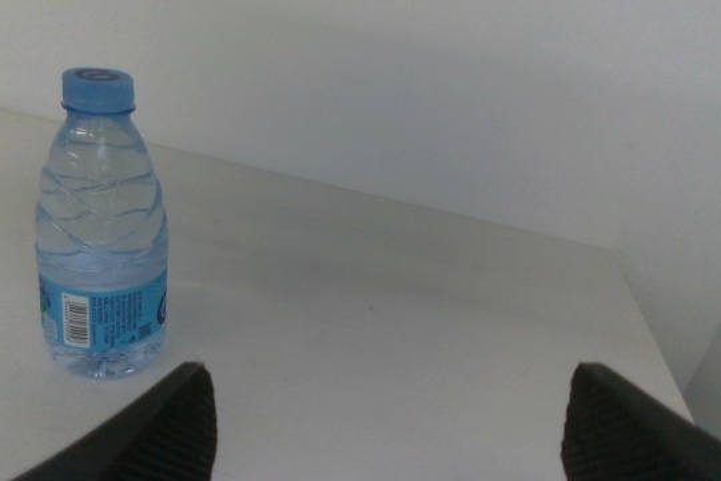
Q: Compute the distance along the gripper's forward axis from the finger tips to the bottle. Round it. Reply in plain English.
A: The forward distance from the fingertips along the gripper's pointing direction to the bottle is 19 cm.
Q: Need to know: does aligning with the bottle require a leftward move of the jaws? (Y/N)
A: Y
Q: would 8 cm of forward travel leave the gripper short of the blue cap
(Y/N)
A: Y
Q: Does the blue cap sit on the left-hand side of the gripper in this picture? (Y/N)
A: Y
Q: How far is the blue cap from the tool's pointing line, up or down, in the wrist camera image? Round it. Reply in plain English.
A: On the wrist cam picture, the blue cap is away from where the fingers aim, vertically, by 4 cm up.
